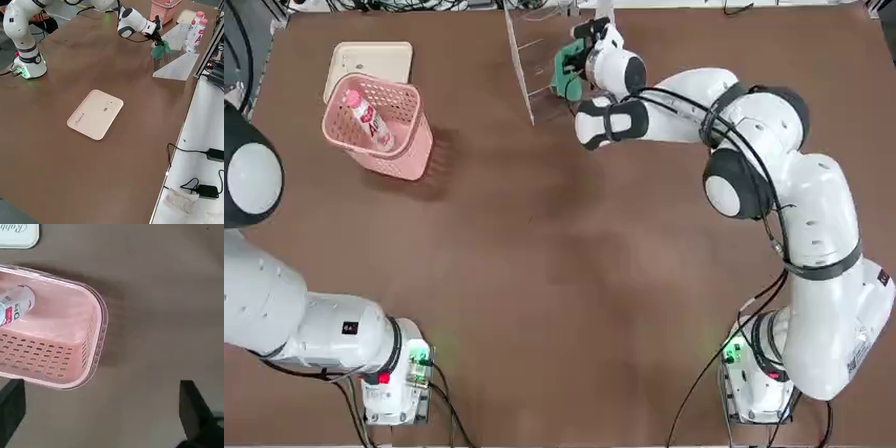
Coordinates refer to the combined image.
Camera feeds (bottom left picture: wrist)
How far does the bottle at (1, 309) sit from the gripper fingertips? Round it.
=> 0.34m.
